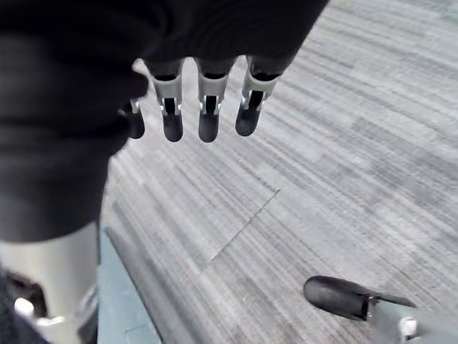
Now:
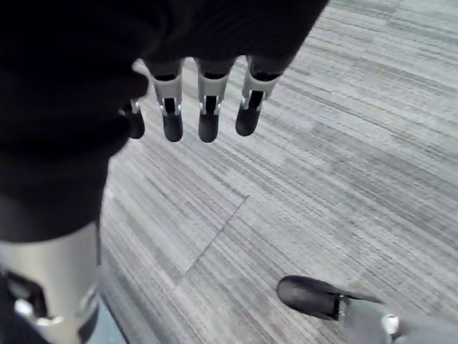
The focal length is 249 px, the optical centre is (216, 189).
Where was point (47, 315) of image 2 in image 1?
on the gripper
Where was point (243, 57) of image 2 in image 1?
on the gripper
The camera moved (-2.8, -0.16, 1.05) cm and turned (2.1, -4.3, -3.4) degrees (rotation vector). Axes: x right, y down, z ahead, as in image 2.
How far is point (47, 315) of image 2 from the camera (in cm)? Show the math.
Same point in image 1: it moves with the camera, so can't triangulate
Estimated depth ~ 31.1 cm
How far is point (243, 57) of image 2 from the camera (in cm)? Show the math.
Same point in image 1: it moves with the camera, so can't triangulate
Estimated depth ~ 8.0 cm
